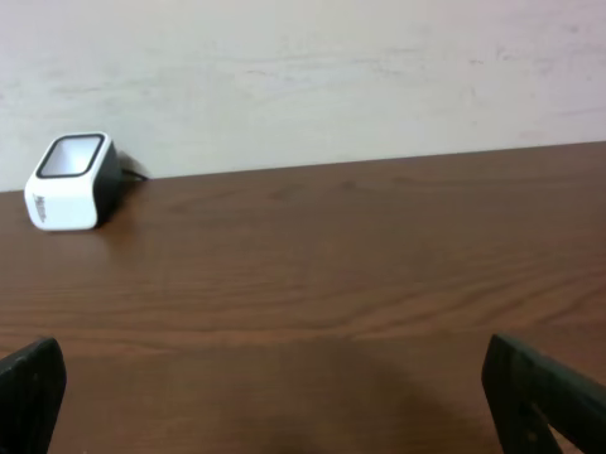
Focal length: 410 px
### Depth to the point at <268, 294>, please. Roughly is fine.
Approx. 356 millimetres

### Depth to the point at <384, 289>, please. Roughly is fine.
Approx. 355 millimetres

### Depth to the point at <313, 372>, please. Roughly is fine.
Approx. 286 millimetres

### Depth to the point at <362, 138>, please. Roughly is fine.
Approx. 569 millimetres

### Depth to the point at <340, 279>, please. Roughly is fine.
Approx. 370 millimetres

### Depth to the point at <542, 207>, please. Roughly is fine.
Approx. 453 millimetres

### Compute the depth of the point at <272, 174> in camera coordinates. Roughly is fine.
Approx. 565 millimetres

